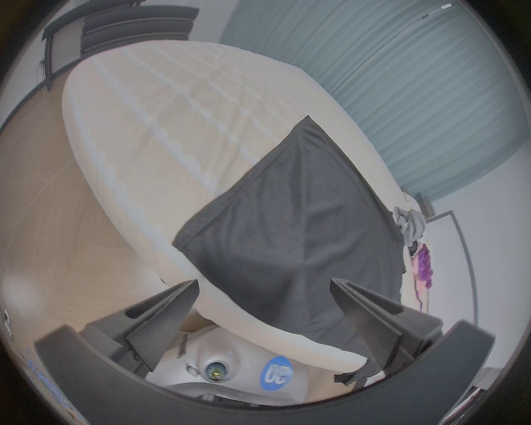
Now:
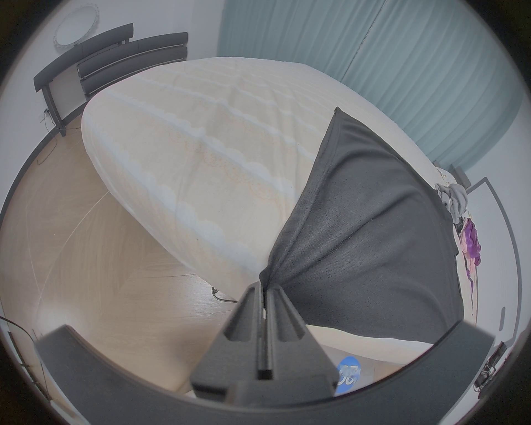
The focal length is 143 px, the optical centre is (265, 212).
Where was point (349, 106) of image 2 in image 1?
[322, 117]
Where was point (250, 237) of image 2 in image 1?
[166, 221]
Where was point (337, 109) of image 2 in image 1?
[307, 117]
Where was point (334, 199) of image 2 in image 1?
[256, 200]
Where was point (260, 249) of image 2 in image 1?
[172, 233]
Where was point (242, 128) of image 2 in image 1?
[192, 121]
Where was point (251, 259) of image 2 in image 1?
[163, 241]
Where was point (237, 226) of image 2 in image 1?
[157, 210]
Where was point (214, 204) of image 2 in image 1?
[144, 188]
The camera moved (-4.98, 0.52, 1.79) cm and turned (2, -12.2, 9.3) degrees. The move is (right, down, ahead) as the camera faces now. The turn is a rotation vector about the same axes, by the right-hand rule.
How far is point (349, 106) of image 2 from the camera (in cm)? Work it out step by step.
In image 1: (322, 117)
Lens distortion: too large to triangulate
Depth ≈ 38.4 cm
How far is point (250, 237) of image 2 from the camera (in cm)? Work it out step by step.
In image 1: (166, 221)
Lens distortion: too large to triangulate
Depth ≈ 11.4 cm
